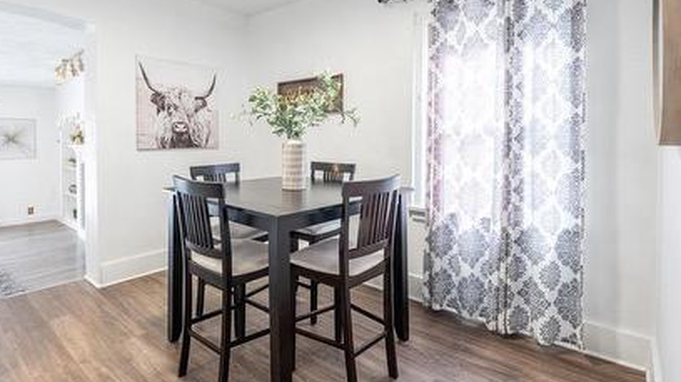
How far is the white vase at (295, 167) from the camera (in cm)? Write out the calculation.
Opposite edges: (294, 138), (293, 190)
Real size ≈ 32.5 cm
Apparent size = √((294 − 293)² + (190 − 138)²) = 52 px
Focal length ≈ 360 px
Depth = focal length × real size / apparent size = 360 × 32.5 / 52 = 225.0 cm
